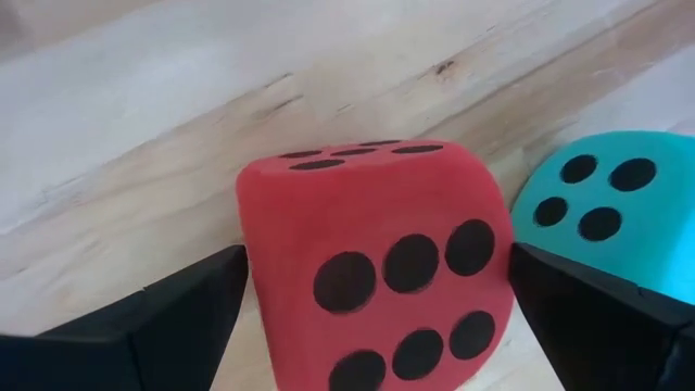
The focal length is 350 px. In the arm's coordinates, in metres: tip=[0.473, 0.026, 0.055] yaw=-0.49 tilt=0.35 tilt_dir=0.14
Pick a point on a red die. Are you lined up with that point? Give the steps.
Red die: pixel (379, 270)
Where the gripper would land: (382, 260)
Offset right in the image ≈ -0.008 m
Offset up in the image ≈ 0.004 m
Image right, in the arm's axes = (cos(yaw), sin(yaw)) = (cos(-0.49), sin(-0.49)) = (0.882, -0.471)
Image up, in the arm's axes = (-sin(yaw), cos(yaw)) = (0.471, 0.882)
Move = offset right × image right + offset up × image up = -0.008 × (0.882, -0.471) + 0.004 × (0.471, 0.882) = (-0.005, 0.007) m
Goal = tip + move = (0.473, 0.026) + (-0.005, 0.007) = (0.468, 0.033) m
Length of the move = √((-0.005)² + 0.007²) = 0.009 m
Lined up (within 0.02 m)? 0.009 < 0.02, so yes
